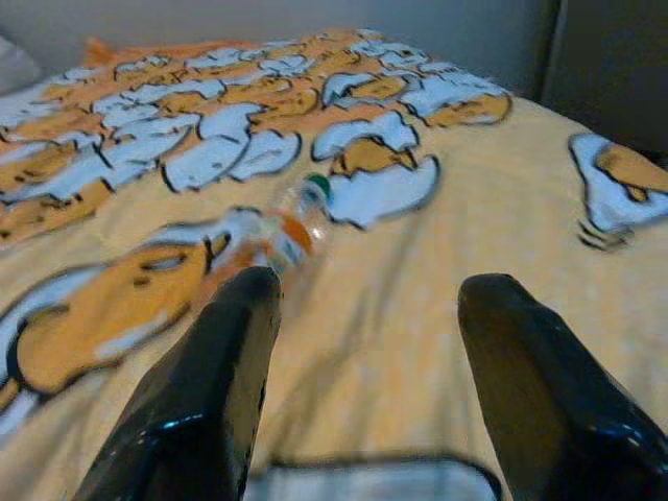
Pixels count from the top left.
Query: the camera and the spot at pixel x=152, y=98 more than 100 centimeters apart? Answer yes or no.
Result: No.
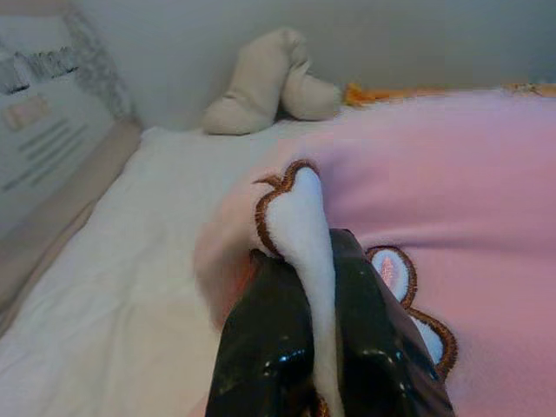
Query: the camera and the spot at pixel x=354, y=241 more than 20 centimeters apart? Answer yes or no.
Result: No.
